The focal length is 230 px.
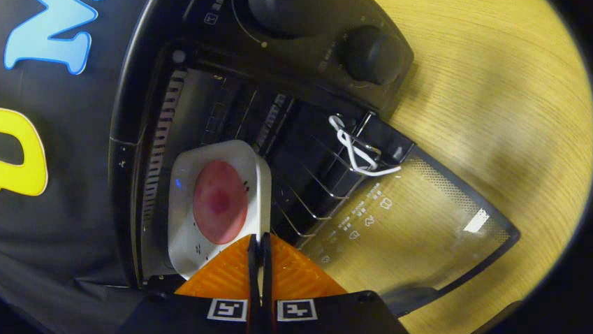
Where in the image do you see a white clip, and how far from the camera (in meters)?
[357,155], 0.143 meters

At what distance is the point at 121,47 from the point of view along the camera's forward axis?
12.19 inches

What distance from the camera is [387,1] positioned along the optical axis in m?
0.17

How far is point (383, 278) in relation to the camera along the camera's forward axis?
152 millimetres

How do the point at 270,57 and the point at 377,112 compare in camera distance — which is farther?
the point at 377,112

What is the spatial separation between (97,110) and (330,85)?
537mm

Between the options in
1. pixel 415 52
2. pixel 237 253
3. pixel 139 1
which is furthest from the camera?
pixel 139 1

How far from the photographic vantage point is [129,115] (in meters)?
0.07

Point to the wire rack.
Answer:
(302, 182)

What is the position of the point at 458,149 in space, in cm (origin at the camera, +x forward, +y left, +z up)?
(13.1, -11.9, 1.0)

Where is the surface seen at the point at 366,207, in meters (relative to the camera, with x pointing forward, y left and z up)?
(0.183, -0.060, -0.041)

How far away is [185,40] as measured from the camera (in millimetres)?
59

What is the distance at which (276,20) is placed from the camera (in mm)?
64

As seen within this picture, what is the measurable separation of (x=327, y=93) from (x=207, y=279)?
0.418 feet

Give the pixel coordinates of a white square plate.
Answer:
[186,224]

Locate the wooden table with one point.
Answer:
[497,98]

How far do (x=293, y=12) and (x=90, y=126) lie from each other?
1.850 feet

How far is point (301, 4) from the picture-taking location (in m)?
0.06

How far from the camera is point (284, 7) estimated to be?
0.06 meters

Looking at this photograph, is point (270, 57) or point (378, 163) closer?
point (270, 57)

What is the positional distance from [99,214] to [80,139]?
27.0 cm
